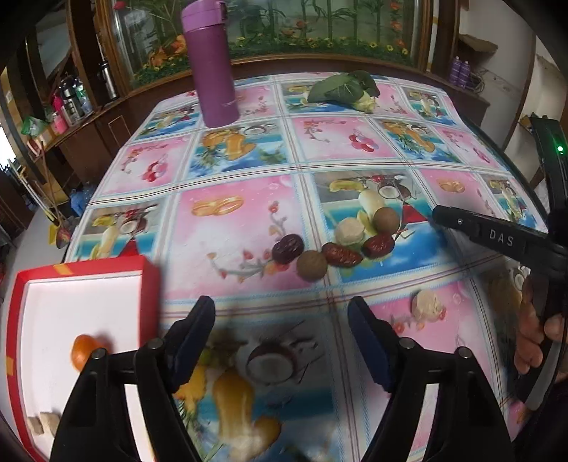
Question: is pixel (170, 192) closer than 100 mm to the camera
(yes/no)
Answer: No

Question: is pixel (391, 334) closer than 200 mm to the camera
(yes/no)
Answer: Yes

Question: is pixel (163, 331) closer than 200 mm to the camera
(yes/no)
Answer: Yes

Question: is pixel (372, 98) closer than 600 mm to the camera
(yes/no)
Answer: Yes

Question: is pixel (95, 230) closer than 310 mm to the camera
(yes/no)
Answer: Yes

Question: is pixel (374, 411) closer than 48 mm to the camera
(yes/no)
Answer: No

